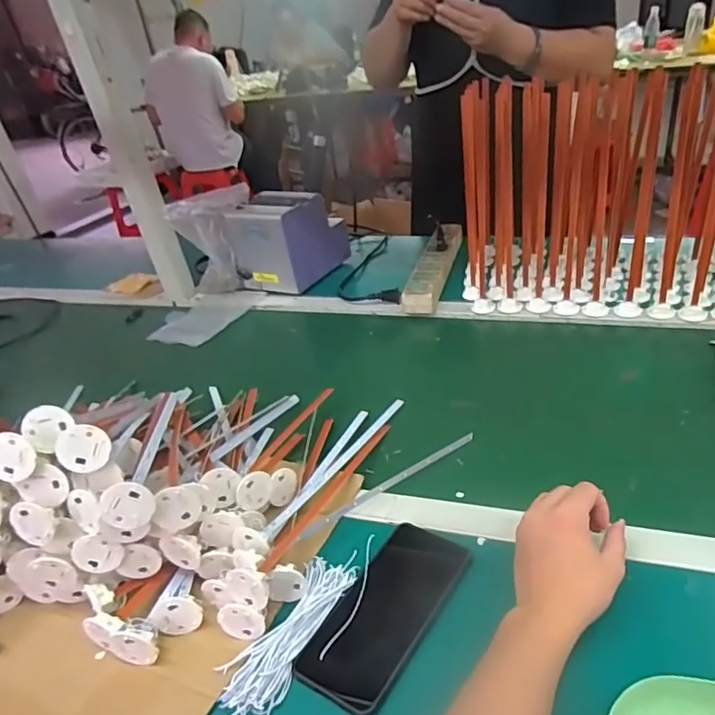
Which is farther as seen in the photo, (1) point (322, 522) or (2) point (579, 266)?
(2) point (579, 266)

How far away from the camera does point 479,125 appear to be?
846mm

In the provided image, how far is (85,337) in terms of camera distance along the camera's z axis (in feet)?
3.409

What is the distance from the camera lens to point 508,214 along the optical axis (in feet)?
2.854

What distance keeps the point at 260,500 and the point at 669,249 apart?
63.9cm

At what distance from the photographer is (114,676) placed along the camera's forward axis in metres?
0.449

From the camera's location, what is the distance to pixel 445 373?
762 mm

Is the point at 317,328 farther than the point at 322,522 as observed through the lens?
Yes

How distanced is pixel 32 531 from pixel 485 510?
0.390 metres

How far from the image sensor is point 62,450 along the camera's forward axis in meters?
0.474

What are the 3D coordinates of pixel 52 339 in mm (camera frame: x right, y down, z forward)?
(-524, -25, 1056)

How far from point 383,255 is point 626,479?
745 millimetres

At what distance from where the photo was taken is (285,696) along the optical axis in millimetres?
409

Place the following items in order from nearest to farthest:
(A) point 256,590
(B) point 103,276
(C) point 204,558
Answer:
(A) point 256,590, (C) point 204,558, (B) point 103,276

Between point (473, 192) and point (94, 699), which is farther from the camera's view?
point (473, 192)

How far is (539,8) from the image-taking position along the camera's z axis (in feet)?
3.748

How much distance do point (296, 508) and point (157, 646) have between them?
0.537 feet

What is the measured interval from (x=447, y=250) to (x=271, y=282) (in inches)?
12.67

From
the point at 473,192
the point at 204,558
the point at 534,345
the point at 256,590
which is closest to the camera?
the point at 256,590

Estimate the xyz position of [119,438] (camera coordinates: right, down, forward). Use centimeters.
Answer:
(-23.6, 8.4, 59.1)

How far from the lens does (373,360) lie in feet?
2.782

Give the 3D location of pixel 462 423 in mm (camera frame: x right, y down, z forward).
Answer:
(126, 80, 658)

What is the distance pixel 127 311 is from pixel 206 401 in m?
0.432
